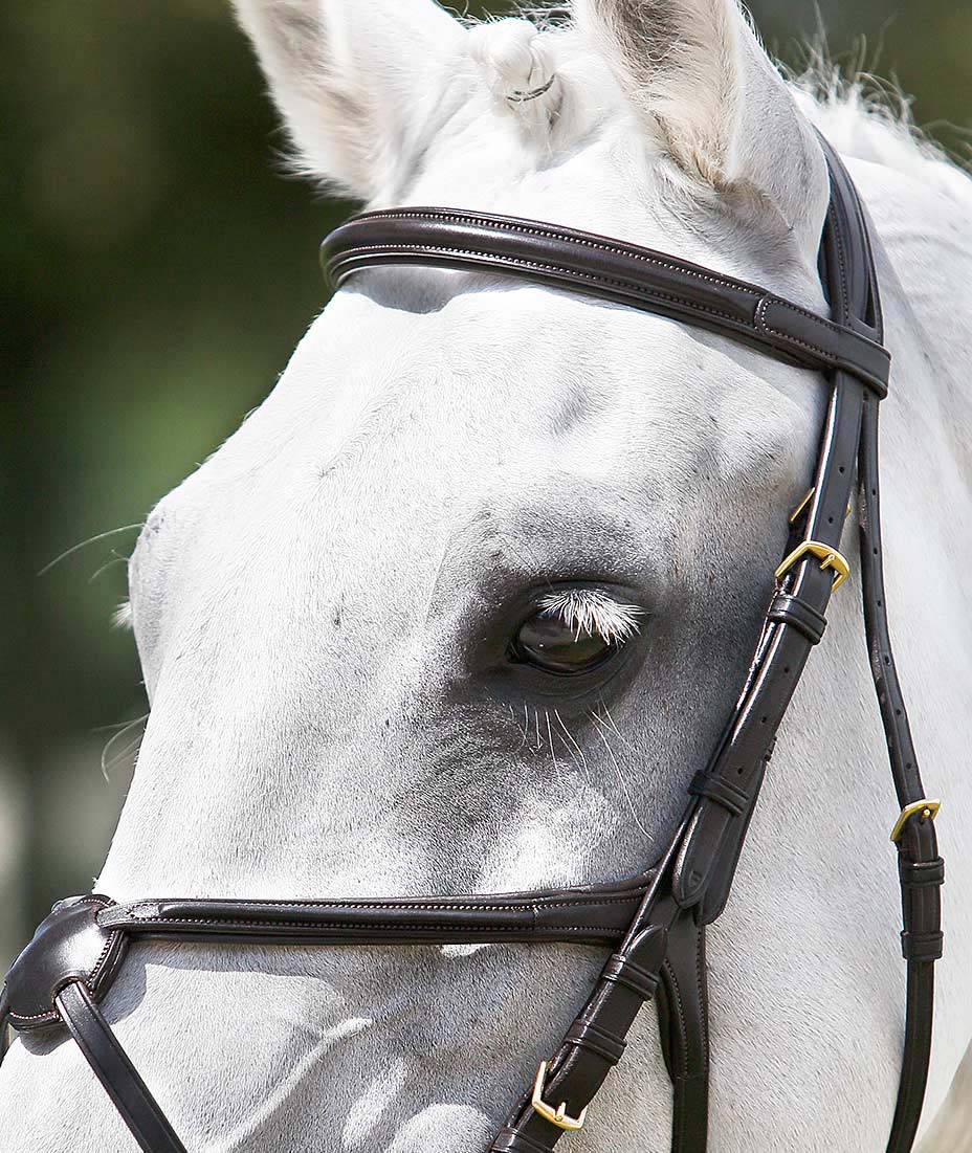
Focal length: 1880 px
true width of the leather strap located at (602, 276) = 2.2 cm
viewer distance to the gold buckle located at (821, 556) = 69.6 cm
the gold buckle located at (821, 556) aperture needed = 2.4 cm
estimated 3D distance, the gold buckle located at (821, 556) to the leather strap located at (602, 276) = 13.4 cm
